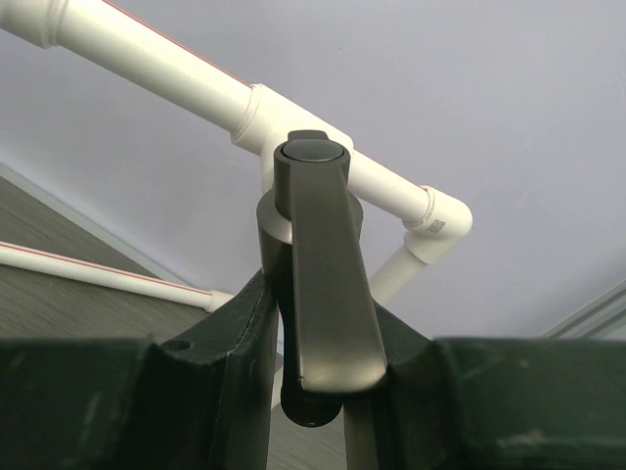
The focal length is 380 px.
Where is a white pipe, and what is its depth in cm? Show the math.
Location: (92, 28)
Opposite edges: (115, 72), (138, 20)
Size in pixels = sqrt((138 - 115)^2 + (72 - 20)^2) = 57 px
Real size: about 2.4 cm
Distance = focal length * real size / size in pixels = 380 * 2.4 / 57 = 16.0 cm
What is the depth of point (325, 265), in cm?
8.6
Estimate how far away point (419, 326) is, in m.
0.598
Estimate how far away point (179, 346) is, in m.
0.076
